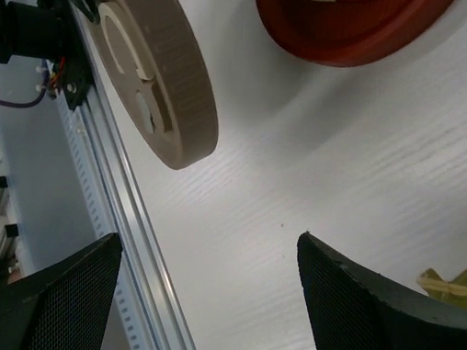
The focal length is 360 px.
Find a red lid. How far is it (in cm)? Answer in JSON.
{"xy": [336, 17], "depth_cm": 18.5}
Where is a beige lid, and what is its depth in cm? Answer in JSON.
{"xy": [143, 36], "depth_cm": 14.0}
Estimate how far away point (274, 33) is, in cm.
21.0
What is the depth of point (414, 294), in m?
0.090
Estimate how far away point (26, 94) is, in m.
0.643
